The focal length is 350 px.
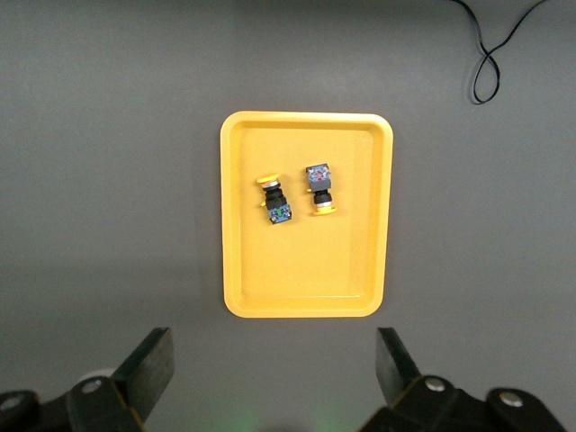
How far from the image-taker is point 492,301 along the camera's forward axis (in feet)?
2.060

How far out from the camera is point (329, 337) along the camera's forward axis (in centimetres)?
62.9

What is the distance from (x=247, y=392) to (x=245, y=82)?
0.547 metres

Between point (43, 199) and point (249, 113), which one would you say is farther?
point (43, 199)

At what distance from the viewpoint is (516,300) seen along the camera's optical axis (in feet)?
2.065

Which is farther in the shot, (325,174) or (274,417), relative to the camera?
(274,417)

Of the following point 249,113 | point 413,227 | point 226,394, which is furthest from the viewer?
point 226,394

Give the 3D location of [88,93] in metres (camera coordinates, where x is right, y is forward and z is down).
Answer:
(-0.314, 0.537, -0.193)

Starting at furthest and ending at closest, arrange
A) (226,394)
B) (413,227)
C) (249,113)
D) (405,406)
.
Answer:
(226,394) > (413,227) > (249,113) > (405,406)

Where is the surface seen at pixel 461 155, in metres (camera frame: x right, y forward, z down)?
(0.284, 0.576, -0.103)

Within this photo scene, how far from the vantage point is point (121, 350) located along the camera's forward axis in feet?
2.032

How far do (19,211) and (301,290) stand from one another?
19.17 inches

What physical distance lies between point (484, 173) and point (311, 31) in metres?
0.366

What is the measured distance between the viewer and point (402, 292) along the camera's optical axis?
2.027 ft

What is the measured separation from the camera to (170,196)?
0.572 m

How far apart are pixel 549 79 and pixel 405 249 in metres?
0.358

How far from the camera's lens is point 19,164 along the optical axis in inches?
21.76

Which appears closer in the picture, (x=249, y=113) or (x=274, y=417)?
(x=249, y=113)

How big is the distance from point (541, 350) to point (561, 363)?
1.96 inches

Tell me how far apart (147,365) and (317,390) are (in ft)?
1.961

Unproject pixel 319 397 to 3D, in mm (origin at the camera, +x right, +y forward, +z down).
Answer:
(54, 652, 339)

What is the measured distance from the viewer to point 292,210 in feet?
1.903

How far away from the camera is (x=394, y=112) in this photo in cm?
55.9
